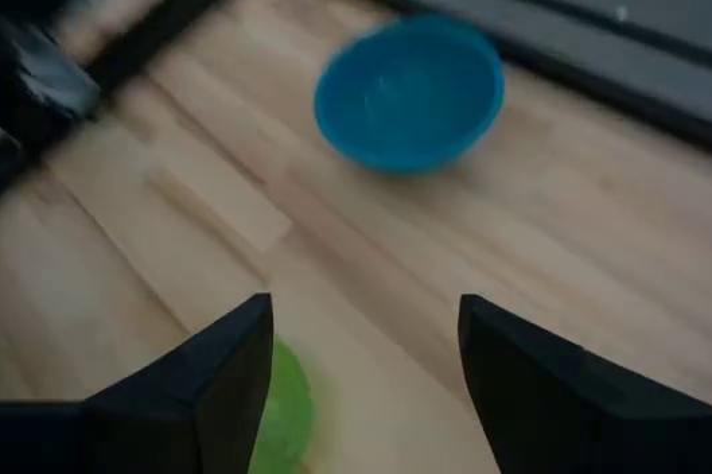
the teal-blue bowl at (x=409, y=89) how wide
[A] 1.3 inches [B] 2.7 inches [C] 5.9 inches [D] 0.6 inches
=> [C]
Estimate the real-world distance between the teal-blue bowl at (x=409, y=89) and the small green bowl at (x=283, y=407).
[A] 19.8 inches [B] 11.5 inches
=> [B]
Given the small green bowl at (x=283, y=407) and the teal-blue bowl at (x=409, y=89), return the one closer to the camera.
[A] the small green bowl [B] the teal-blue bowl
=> [A]
